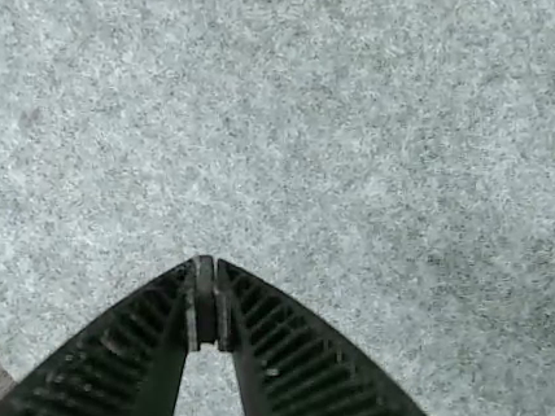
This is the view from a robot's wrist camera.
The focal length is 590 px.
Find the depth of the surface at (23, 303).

Roughly 240 millimetres from the viewpoint.

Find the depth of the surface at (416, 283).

Roughly 217 millimetres from the viewpoint.

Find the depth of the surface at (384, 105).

Roughly 210 millimetres from the viewpoint.

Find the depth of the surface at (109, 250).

Roughly 234 millimetres from the viewpoint.

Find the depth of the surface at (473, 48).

Roughly 203 millimetres from the viewpoint.

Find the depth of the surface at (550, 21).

Roughly 198 millimetres from the viewpoint.

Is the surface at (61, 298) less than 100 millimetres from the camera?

no

